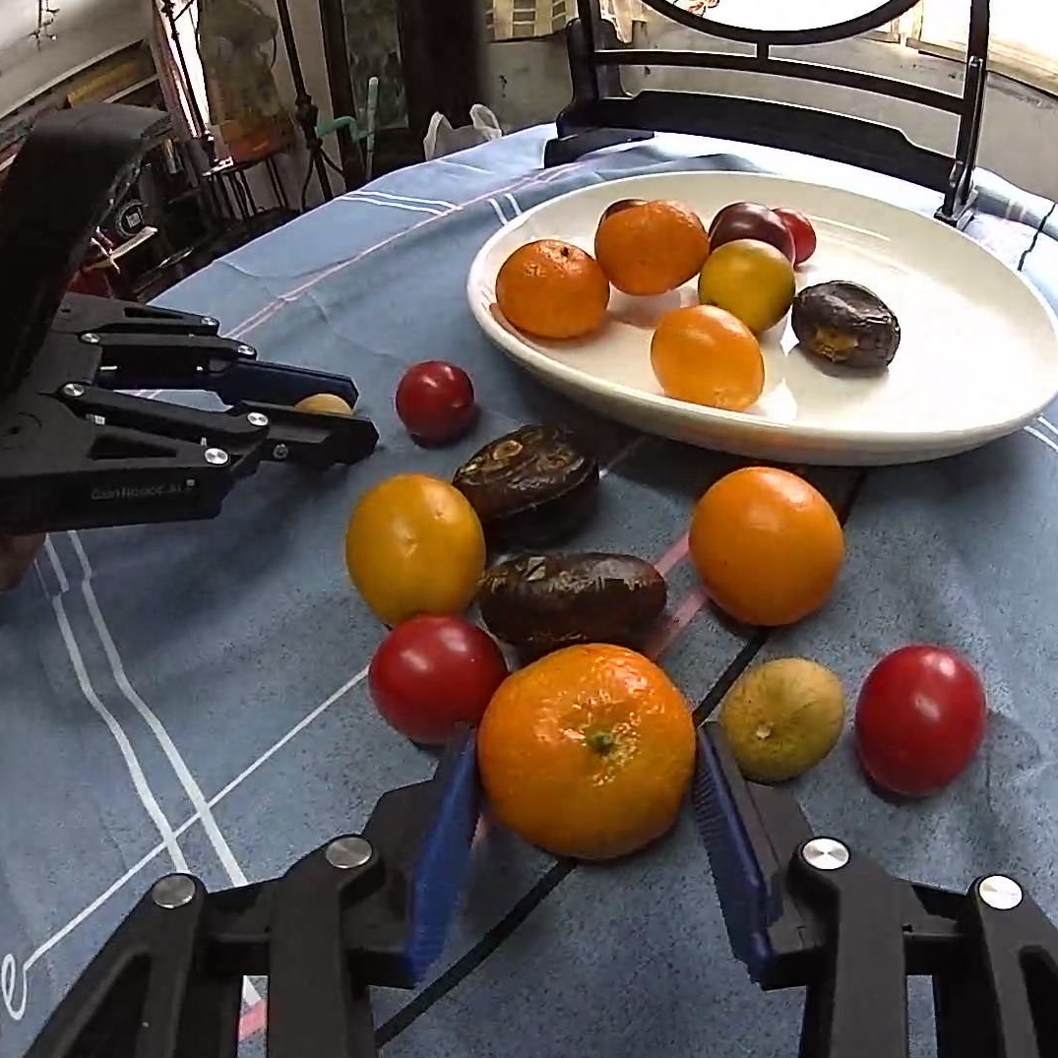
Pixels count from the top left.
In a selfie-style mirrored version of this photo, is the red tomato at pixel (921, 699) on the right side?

no

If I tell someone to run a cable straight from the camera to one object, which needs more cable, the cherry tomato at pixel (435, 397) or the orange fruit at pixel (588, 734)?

the cherry tomato

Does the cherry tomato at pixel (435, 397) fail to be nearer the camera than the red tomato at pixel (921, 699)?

yes

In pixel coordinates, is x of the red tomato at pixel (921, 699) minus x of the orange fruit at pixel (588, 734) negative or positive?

positive

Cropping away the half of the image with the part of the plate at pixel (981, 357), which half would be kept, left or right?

left

